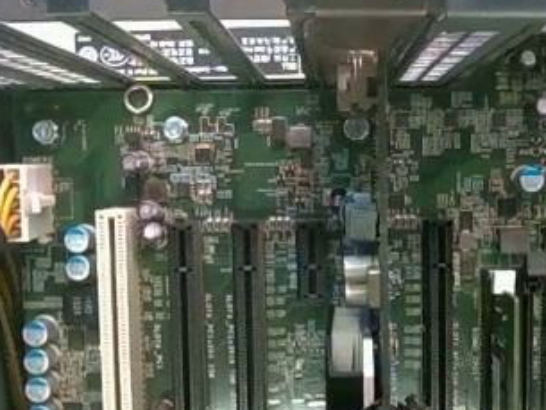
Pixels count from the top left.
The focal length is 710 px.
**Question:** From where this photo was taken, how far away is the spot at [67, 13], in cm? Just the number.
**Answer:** 12.6

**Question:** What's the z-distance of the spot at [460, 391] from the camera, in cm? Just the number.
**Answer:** 22.8

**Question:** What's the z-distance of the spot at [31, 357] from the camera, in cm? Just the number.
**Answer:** 23.2

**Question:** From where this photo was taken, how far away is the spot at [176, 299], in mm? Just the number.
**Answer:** 234

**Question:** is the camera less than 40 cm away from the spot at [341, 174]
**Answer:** yep

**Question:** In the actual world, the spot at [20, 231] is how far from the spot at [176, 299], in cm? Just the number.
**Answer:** 5.2

